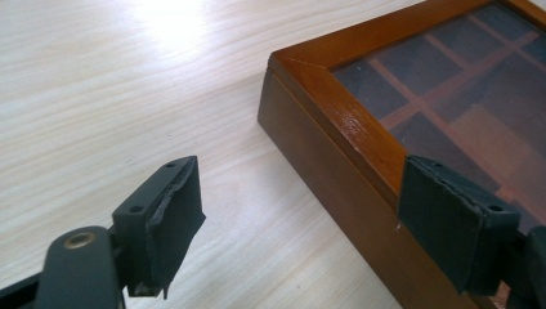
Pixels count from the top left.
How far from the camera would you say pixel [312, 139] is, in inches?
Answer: 6.4 inches
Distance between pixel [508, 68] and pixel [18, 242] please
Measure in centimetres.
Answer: 33.0 centimetres
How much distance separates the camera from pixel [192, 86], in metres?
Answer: 0.214 metres
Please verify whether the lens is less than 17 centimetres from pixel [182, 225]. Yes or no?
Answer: yes
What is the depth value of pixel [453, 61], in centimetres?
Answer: 19.8 centimetres
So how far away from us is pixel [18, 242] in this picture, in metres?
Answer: 0.142 metres
